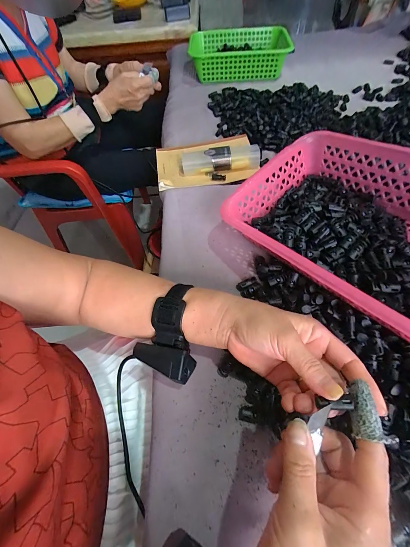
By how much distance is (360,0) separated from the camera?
871 mm

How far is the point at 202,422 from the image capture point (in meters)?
0.267

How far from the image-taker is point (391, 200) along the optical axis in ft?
1.131

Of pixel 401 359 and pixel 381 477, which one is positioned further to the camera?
pixel 401 359

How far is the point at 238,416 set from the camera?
269 mm

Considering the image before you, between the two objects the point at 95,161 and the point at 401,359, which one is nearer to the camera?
the point at 401,359

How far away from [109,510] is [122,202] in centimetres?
71.9

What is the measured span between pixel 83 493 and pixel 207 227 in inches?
14.13

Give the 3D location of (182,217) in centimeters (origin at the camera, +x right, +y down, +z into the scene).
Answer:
(-3.9, -9.8, 43.0)

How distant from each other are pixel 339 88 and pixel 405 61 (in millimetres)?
256

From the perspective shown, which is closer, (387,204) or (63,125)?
(387,204)

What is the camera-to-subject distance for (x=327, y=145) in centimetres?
37.3

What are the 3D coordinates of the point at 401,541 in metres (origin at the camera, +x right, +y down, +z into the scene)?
(0.161, 0.220, 0.202)

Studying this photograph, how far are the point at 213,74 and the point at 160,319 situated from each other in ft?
2.588

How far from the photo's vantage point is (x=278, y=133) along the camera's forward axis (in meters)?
0.538

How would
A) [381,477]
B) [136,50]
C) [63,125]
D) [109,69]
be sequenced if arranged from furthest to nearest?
[136,50]
[109,69]
[63,125]
[381,477]

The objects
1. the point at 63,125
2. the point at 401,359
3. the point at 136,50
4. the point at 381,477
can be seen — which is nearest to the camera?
the point at 381,477

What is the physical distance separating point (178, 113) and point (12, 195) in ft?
1.959

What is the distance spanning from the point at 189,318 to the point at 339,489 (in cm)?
17.9

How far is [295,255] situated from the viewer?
27.4 centimetres

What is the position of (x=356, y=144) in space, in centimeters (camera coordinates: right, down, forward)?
(21.3, -18.2, 34.5)

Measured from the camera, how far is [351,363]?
0.217 meters

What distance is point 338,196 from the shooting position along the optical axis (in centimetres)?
36.8
